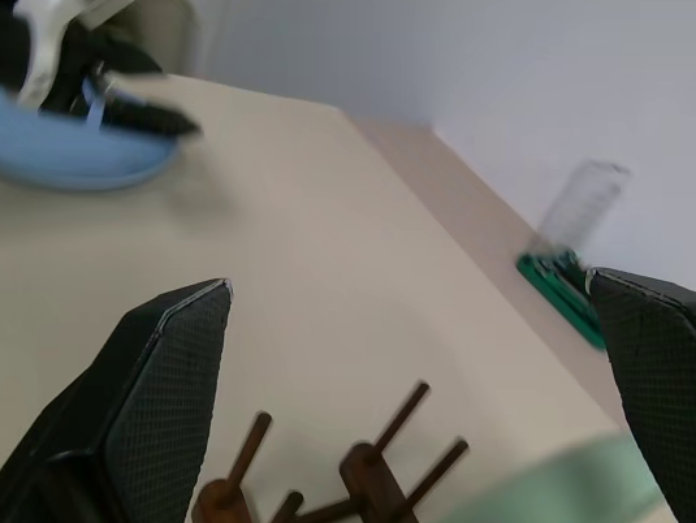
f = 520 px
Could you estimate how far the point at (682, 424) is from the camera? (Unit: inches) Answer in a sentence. Relative to the camera, the point at (682, 424) sits at a depth of 2.8 in.
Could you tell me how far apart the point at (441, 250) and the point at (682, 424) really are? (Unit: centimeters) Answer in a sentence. A string stretched from the point at (441, 250) to the point at (682, 424) would measure 55.1 cm.
